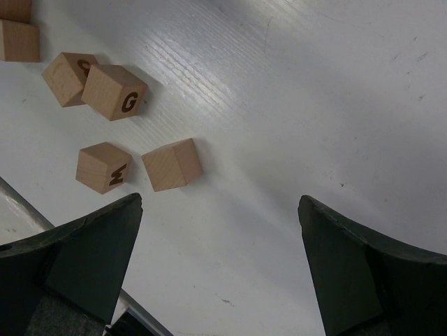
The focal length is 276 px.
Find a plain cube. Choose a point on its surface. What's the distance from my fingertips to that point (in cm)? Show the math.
Where the fingertips would meet: pixel (219, 201), depth ≈ 14.9 cm
Plain cube: pixel (173, 165), depth ≈ 19.5 cm
Ahead = object depth − fingertip depth = 19.5 − 14.9 = 4.6 cm
Right of the fingertips ≈ -3.4 cm
Down from the fingertips ≈ -2.0 cm
Straight-line distance = √(ahead² + right² + down²) = √(4.6² + (-3.4)² + (-2.0)²) = 6.1 cm
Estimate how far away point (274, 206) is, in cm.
21.2
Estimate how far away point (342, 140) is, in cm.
18.1
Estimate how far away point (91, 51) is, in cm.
22.2
